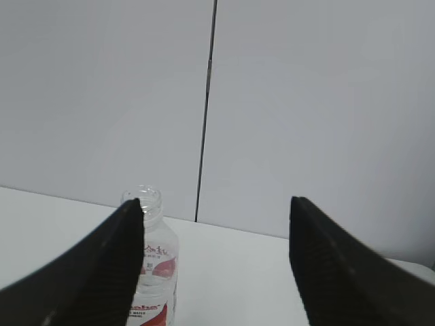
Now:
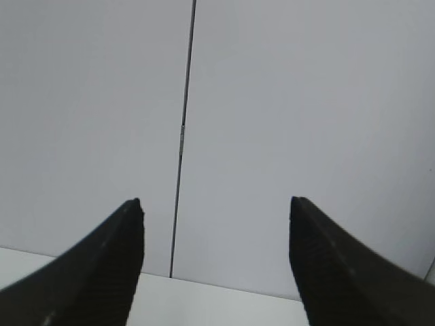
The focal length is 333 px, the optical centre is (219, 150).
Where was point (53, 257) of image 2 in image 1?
[83, 200]
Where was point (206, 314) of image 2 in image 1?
[232, 252]
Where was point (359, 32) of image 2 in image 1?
out of view
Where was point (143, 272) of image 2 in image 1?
[169, 216]
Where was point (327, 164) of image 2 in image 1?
[357, 97]
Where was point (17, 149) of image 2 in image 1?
[48, 88]
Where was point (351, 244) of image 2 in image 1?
on the gripper
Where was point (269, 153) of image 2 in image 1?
[297, 87]
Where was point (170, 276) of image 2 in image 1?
[196, 220]
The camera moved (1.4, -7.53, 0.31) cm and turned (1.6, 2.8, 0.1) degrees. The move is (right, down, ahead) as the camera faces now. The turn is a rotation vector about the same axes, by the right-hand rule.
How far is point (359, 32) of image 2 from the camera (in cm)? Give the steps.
Same point in image 1: out of view, so can't triangulate
Depth ≈ 37.8 cm
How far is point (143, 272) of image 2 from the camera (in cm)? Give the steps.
Same point in image 1: (169, 216)
Lens distortion: small
With the camera's turn undone = (169, 216) rotated by (-1.6, -2.8, -0.1) degrees = (152, 226)
Disparity in y = 226 - 272 = -46 px
Pixels from centre = 226 - 150 = 76 px
Depth = (focal length × move down - pixels from centre × move ahead) / disparity = (333 × (-7.53) - 76 × 0.31) / (-46) = (-2507.49 - 23.56) / (-46) = -2531.05 / (-46) = 55.0 cm
